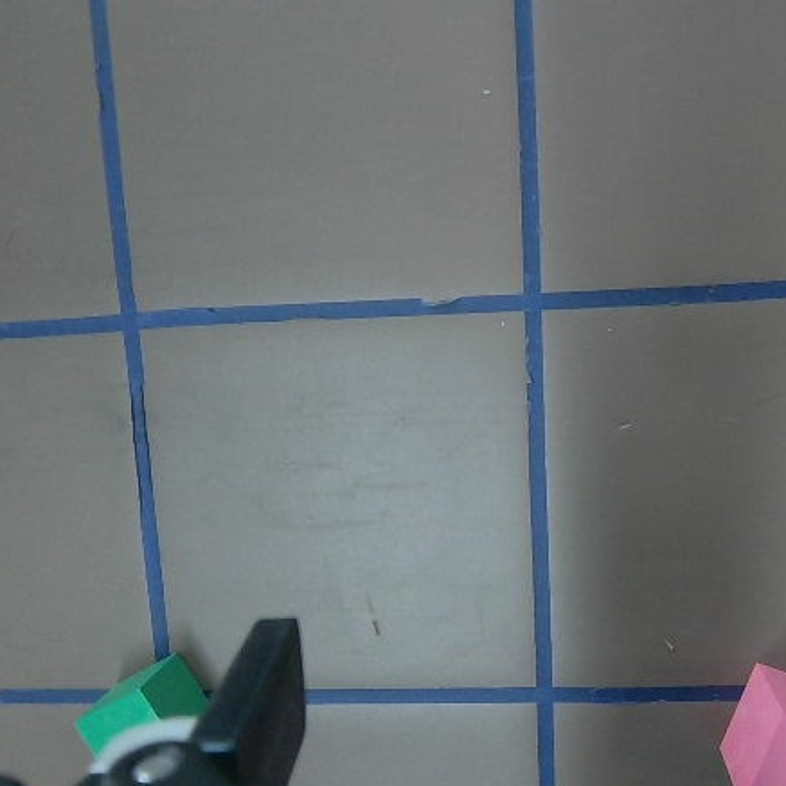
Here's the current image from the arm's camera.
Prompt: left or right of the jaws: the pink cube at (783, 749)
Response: From what I can see, right.

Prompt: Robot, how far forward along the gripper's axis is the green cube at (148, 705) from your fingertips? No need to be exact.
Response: 11 inches in the pointing direction.

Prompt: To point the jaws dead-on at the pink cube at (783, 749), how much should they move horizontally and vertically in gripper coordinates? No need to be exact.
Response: Shift 5 inches right and 7 inches down.

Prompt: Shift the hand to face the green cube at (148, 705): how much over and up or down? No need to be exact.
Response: Adjust 9 inches left and 7 inches down.

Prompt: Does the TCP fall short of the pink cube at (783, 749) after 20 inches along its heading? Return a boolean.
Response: false

